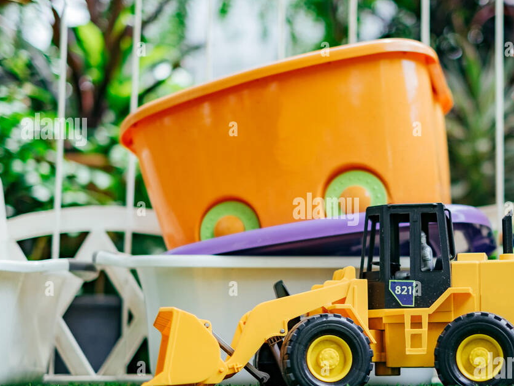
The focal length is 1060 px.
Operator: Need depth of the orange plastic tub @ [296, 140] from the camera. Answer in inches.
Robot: 50.2
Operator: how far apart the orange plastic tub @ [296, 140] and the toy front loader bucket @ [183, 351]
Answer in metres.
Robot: 0.311
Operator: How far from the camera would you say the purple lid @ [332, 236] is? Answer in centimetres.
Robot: 122.4
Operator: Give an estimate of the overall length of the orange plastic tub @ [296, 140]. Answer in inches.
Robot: 15.0
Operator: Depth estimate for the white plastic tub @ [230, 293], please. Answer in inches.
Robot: 50.1
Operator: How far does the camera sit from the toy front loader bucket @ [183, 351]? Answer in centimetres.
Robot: 110.6
